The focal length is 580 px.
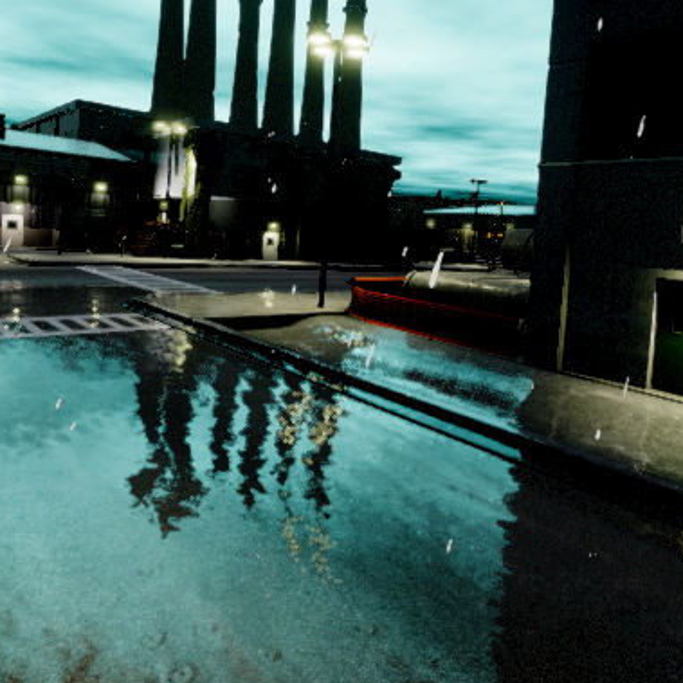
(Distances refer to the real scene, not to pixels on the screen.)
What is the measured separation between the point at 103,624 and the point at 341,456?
4097 millimetres

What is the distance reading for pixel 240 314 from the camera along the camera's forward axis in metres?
19.0

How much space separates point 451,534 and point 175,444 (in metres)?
4.16

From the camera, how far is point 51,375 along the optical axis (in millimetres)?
11674

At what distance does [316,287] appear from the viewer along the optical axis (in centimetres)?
3192

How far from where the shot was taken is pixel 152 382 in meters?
11.6

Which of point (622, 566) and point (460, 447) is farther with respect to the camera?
point (460, 447)

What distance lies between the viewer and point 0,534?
20.1 ft

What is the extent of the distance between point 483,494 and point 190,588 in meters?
3.82

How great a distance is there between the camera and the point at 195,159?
138 ft

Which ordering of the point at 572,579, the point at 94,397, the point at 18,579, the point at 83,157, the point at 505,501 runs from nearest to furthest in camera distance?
the point at 18,579
the point at 572,579
the point at 505,501
the point at 94,397
the point at 83,157

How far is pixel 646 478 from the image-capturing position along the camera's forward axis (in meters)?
7.69

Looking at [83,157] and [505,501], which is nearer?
[505,501]

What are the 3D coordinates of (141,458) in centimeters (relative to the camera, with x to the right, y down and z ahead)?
(-265, 149, 809)

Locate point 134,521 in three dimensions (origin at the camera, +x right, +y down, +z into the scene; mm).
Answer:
(-2175, 1841, 6510)

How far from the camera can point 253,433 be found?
30.4 ft

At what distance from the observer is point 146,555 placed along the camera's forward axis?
5.91 m

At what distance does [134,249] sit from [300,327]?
29.7 metres

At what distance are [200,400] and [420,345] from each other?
770cm

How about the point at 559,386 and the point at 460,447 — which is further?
the point at 559,386

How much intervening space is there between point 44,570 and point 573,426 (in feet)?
29.8

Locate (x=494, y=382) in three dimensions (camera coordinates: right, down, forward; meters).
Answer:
(3.54, 0.87, 13.41)

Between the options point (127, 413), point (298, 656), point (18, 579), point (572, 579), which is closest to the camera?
point (298, 656)
